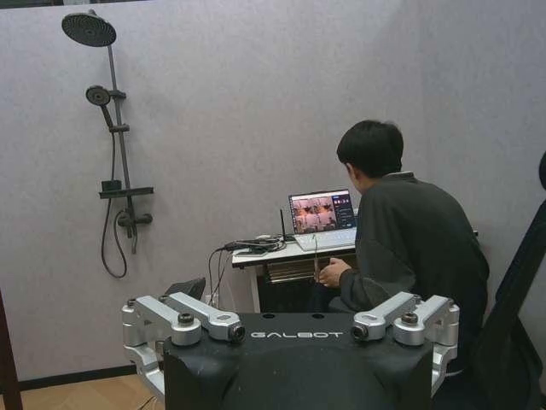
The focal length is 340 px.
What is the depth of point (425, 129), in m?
2.082
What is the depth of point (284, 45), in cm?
199.1
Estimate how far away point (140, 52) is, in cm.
193.3
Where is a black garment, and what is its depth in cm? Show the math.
Position in the image: (418, 247)
Endpoints: (358, 225), (485, 304)
Apparent span = √((485 - 358)² + (304 - 225)²) = 150 px
Actual span ≈ 42.7 cm
Distance from the camera = focal length × actual span / apparent span = 340 × 42.7 / 150 = 96.8 cm
